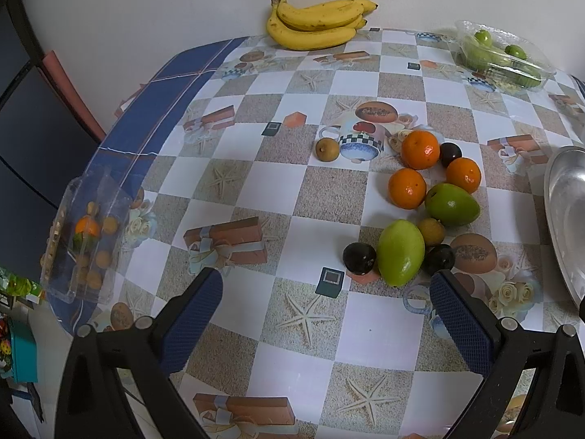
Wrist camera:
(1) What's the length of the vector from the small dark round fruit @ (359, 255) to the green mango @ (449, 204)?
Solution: 3.5 inches
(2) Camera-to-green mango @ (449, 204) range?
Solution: 7.6 inches
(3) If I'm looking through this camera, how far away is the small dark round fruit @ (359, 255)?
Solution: 7.6 inches
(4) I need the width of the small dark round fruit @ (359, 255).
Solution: 1.1 inches
